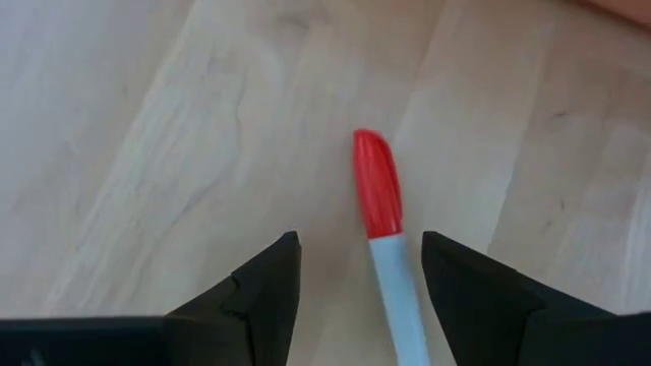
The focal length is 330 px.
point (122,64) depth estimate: 12 centimetres
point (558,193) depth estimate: 12 centimetres
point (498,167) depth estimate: 12 centimetres
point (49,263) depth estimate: 11 centimetres
